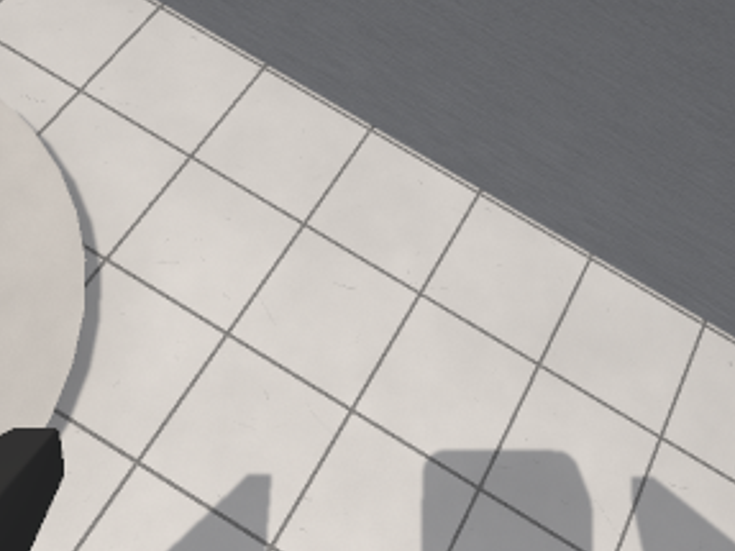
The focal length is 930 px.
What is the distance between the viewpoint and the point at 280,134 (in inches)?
16.44

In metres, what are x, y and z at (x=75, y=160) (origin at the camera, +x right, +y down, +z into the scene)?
(-0.123, -0.049, 0.397)

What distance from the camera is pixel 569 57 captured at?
4.482ft

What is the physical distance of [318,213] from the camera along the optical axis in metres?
0.41

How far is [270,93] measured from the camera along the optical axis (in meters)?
0.42

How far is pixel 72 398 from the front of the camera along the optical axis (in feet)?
1.19

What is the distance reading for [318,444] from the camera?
1.211ft

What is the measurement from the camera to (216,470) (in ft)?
1.18

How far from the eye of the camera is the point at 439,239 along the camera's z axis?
410mm

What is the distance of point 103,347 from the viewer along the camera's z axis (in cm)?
37.0
